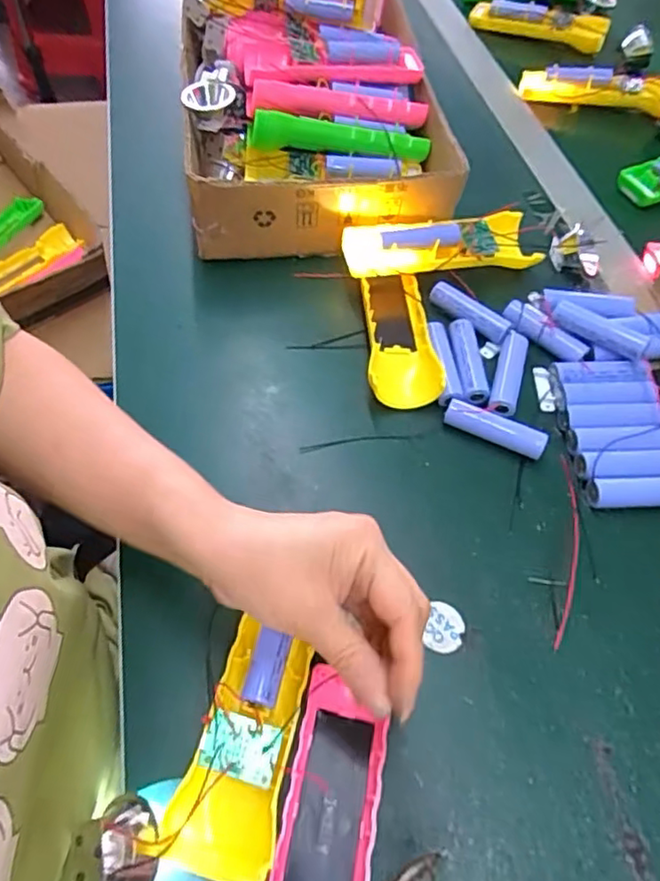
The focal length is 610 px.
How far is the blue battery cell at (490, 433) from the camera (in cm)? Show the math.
Opposite edges: (445, 409), (545, 449)
Physical span: about 7.3 cm
Span in pixels = sqrt((545 - 445)^2 + (449 - 409)^2) = 108 px
Distance = focal length * physical span / span in pixels = 610 * 7.3 / 108 = 41.2 cm
